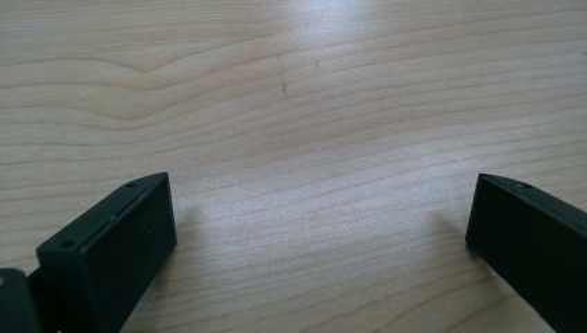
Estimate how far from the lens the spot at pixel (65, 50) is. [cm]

13.4 centimeters.

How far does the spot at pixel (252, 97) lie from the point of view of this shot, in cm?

12.3 centimeters.

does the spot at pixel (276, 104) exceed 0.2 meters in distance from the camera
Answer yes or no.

No.

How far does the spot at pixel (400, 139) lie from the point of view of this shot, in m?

0.114 meters.

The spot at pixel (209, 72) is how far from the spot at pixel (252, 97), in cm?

2.3 centimeters.

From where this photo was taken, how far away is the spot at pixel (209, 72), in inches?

5.0 inches.

